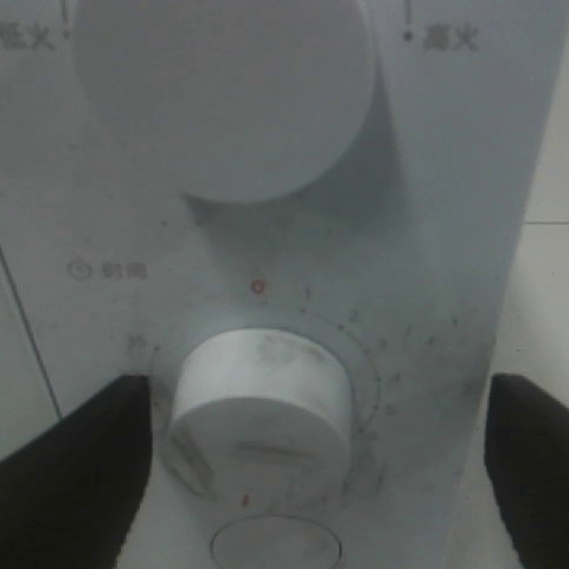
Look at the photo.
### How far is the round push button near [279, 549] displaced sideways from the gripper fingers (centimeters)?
left 1.1 cm

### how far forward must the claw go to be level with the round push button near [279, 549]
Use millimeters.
24 mm

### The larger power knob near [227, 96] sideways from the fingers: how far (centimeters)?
left 1.3 cm

